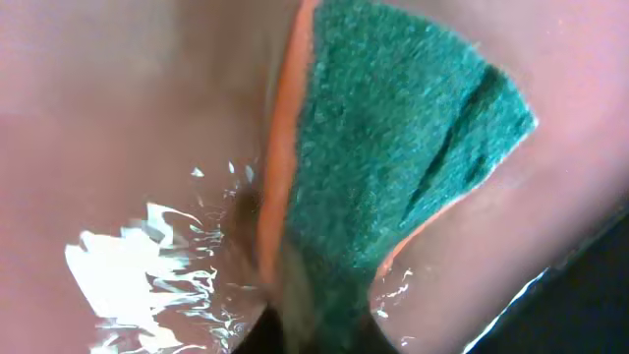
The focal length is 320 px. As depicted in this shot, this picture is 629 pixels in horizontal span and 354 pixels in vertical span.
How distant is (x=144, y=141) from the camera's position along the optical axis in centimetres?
7.8

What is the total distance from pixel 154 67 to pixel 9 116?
0.035 m

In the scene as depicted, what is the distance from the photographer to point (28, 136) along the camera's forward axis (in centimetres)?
7.4

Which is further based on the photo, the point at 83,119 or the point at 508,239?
the point at 508,239

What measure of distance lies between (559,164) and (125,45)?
11.5 cm

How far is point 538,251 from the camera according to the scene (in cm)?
9.7

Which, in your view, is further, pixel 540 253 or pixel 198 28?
pixel 540 253

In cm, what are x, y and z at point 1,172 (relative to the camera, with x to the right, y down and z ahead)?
(-7.5, -0.1, 7.5)

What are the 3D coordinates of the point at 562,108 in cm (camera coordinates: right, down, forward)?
(6.5, -1.8, 8.3)

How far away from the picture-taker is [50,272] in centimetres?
8.6

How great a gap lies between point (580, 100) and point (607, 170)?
2.3cm

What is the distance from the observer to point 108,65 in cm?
7.1

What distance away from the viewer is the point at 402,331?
105mm

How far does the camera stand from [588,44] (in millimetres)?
79

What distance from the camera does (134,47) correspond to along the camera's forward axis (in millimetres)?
70

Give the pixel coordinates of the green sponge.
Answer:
(394, 168)

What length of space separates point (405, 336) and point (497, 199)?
54 mm
